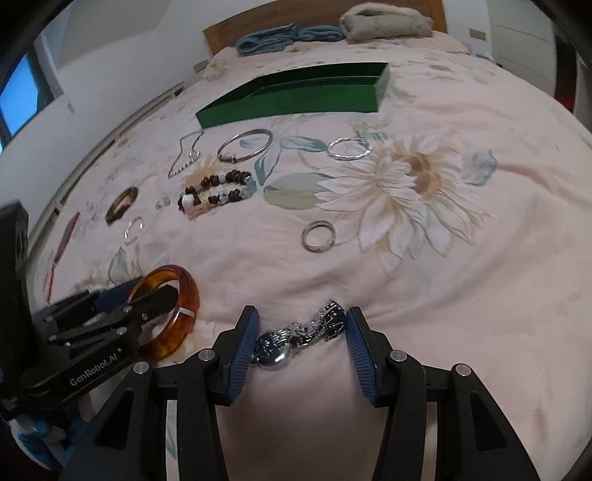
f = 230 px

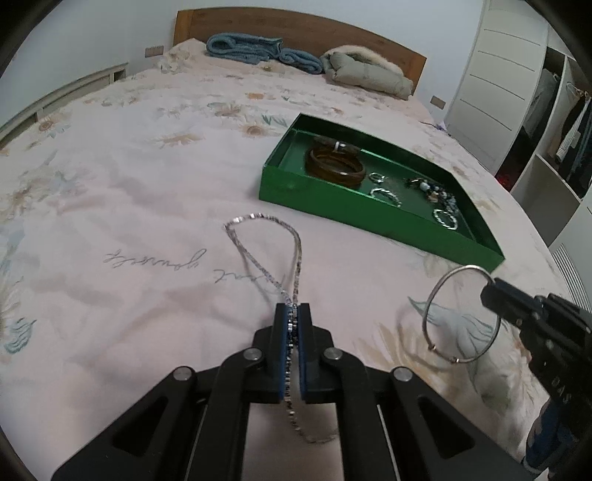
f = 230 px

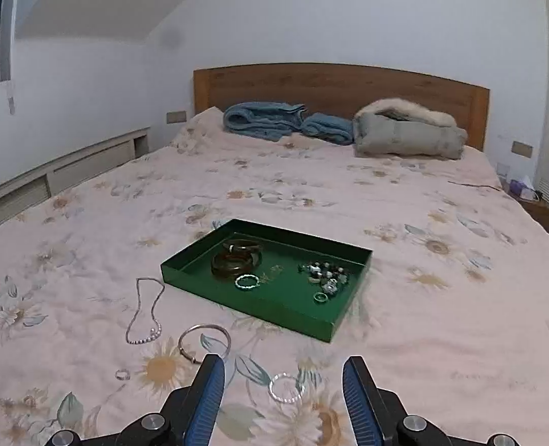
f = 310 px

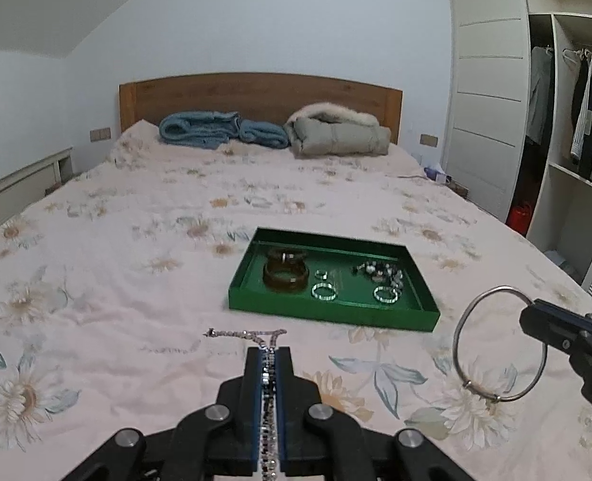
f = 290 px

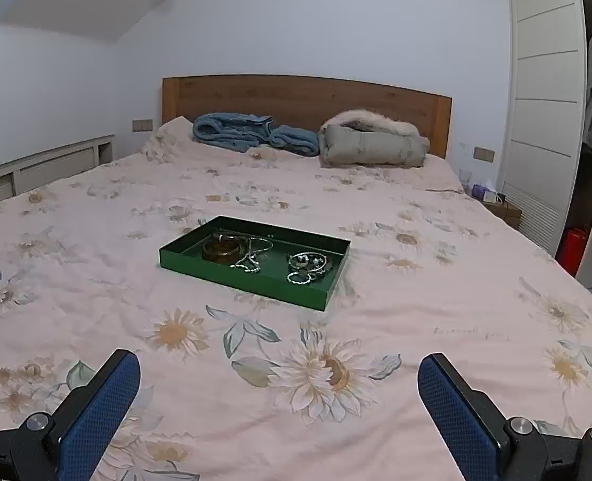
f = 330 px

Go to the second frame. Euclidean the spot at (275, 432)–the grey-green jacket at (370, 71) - 139.1 cm.
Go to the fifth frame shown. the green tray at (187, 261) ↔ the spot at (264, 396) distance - 28.7 cm.
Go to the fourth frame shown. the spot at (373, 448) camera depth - 6.4 cm.
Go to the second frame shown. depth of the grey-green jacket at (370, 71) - 89.6 cm.
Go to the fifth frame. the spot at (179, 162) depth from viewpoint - 150.3 cm.
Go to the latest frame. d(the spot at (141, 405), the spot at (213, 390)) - 8.0 cm.
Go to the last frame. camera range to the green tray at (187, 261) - 52.4 cm.
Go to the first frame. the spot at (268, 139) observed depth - 23.1 cm.
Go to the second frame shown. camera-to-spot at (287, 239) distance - 17.4 cm.
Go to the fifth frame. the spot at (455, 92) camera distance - 180.5 cm.
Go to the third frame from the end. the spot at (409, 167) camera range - 127.3 cm.
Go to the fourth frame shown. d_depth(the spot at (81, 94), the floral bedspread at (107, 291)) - 104.8 cm.
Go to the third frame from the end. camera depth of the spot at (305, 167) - 119.7 cm.
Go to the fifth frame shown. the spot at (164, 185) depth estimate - 110.5 cm.
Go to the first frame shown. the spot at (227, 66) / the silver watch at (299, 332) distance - 161.9 cm.
